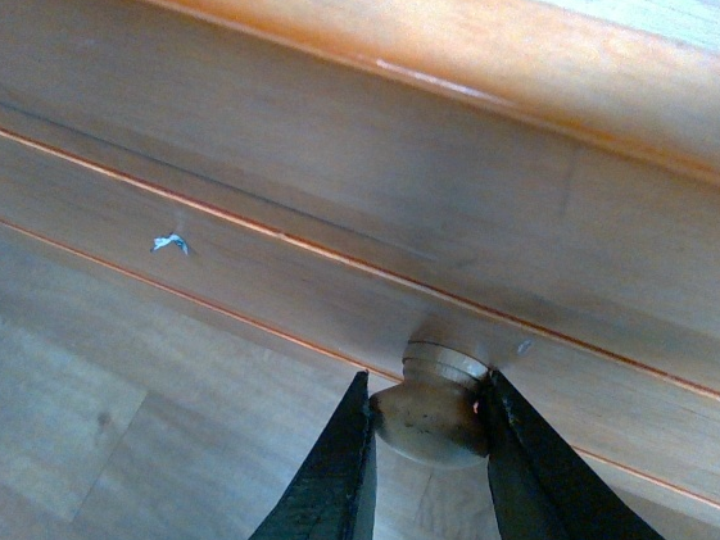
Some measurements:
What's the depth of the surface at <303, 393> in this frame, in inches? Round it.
16

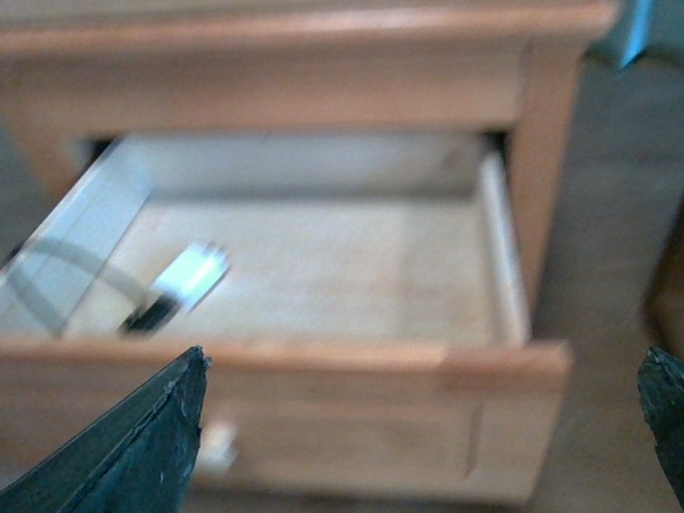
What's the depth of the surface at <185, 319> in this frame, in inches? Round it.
17

